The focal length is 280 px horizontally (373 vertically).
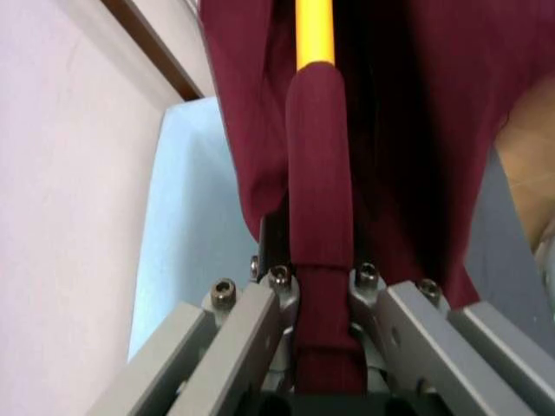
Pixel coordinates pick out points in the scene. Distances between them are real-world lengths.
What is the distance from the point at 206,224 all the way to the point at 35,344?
0.331m

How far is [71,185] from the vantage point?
50.1cm

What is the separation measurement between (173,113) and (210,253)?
0.925 ft

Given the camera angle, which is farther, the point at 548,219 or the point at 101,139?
the point at 548,219

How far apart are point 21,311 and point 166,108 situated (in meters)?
0.497

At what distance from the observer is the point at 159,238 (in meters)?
0.575

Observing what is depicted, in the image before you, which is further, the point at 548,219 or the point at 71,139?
the point at 548,219

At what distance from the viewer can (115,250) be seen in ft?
1.823

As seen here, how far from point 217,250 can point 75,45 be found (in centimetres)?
43.1

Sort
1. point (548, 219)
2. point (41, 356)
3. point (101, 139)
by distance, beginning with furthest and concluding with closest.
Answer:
point (548, 219), point (101, 139), point (41, 356)

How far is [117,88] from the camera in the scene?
641 mm

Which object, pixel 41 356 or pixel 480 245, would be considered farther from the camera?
pixel 480 245

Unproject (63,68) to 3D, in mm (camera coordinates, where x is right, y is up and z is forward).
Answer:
(-408, 207, 531)

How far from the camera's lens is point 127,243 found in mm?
581

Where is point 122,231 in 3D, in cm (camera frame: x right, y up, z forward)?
(-31.8, -3.2, 57.9)

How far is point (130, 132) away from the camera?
65.3 centimetres

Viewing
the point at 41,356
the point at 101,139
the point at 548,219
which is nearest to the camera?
the point at 41,356

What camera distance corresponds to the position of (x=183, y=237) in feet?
1.938

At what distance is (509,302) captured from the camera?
0.564 metres

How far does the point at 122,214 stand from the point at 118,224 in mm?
23

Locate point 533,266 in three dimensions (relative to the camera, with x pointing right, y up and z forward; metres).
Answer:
(0.536, -0.086, 0.577)

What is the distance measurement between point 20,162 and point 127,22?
288mm

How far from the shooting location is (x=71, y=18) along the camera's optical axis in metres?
0.568
